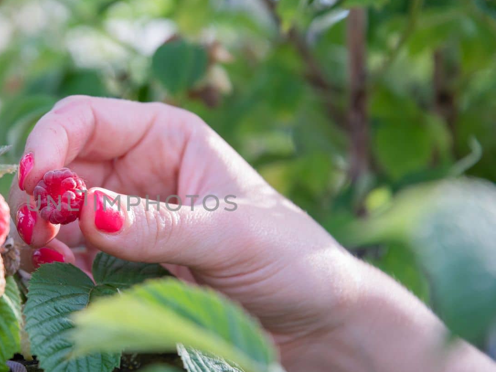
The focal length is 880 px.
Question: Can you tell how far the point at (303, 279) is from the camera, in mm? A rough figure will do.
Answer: 363

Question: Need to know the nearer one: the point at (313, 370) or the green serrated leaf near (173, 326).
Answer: green serrated leaf near (173, 326)

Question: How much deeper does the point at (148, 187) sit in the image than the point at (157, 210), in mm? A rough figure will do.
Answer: 116

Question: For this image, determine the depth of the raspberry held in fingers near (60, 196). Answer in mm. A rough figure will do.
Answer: 307

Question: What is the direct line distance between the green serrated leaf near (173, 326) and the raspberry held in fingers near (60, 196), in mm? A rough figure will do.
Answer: 125

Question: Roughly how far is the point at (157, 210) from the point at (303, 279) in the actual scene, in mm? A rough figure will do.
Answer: 84

